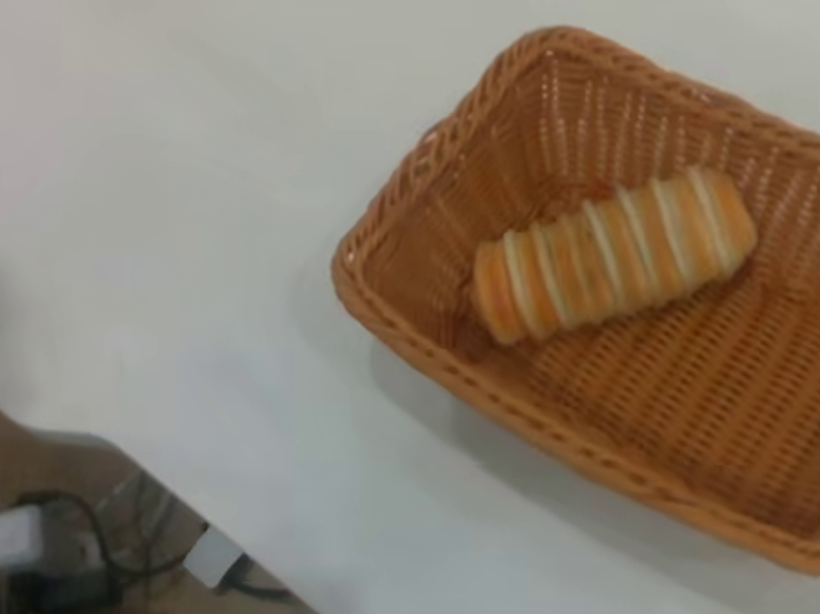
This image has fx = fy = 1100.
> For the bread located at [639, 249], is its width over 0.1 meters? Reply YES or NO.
NO
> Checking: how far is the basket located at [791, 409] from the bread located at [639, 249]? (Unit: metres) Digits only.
0.111
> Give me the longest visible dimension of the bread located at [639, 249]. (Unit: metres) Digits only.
0.144
